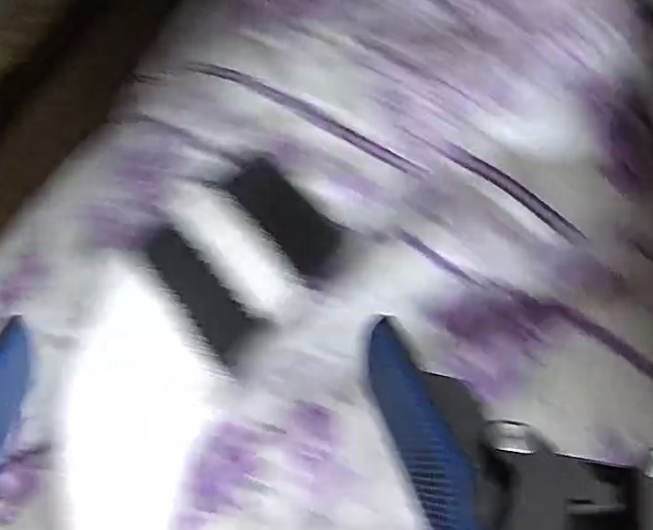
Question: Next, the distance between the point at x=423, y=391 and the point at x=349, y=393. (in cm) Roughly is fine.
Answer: 6 cm

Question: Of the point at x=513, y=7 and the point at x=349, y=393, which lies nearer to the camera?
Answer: The point at x=349, y=393

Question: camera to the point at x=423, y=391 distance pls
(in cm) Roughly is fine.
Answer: 10 cm

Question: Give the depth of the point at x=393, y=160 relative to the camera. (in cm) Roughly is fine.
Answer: 18 cm

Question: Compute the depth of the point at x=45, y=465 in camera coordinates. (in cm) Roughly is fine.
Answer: 19 cm

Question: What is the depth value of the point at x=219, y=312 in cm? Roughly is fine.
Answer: 18 cm

